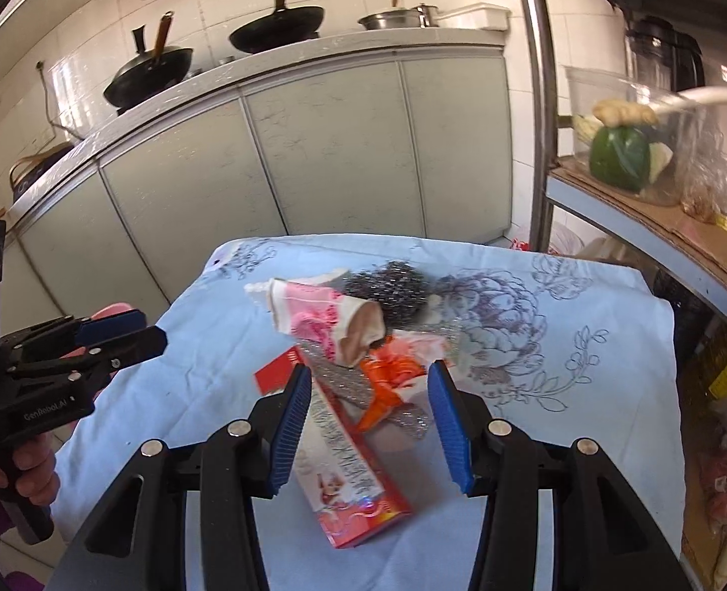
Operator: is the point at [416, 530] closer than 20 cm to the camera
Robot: yes
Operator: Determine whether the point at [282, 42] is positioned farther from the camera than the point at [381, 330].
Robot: yes
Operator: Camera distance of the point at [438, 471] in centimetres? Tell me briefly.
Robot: Maybe 15.9 cm.
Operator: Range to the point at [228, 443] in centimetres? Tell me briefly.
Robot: Depth: 7.1 cm.
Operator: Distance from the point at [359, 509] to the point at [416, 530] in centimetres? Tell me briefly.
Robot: Looks like 3.9 cm.
